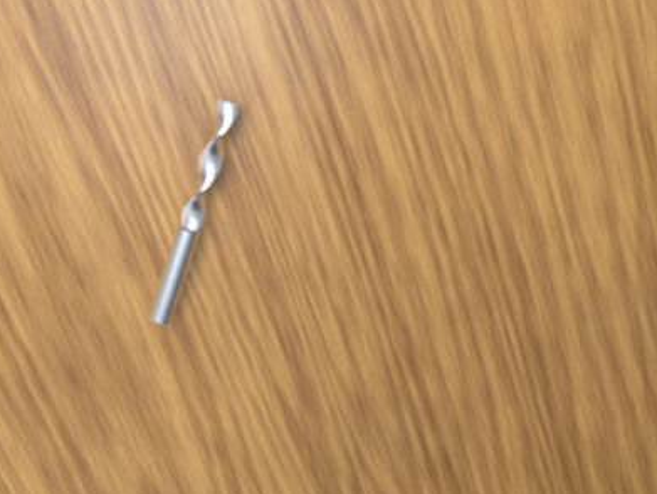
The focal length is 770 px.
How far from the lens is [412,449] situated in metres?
0.279

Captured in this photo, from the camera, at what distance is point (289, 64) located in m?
0.238

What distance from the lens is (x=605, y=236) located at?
25.4 centimetres

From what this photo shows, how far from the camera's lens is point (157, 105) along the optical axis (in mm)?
242

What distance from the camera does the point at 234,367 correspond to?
0.270m

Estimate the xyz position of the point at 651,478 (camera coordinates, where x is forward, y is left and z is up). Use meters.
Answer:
(0.282, -0.119, -0.085)

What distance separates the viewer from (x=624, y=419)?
0.901 feet

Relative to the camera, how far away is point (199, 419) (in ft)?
0.906

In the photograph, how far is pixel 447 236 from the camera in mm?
254

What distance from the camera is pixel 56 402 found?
0.275 metres
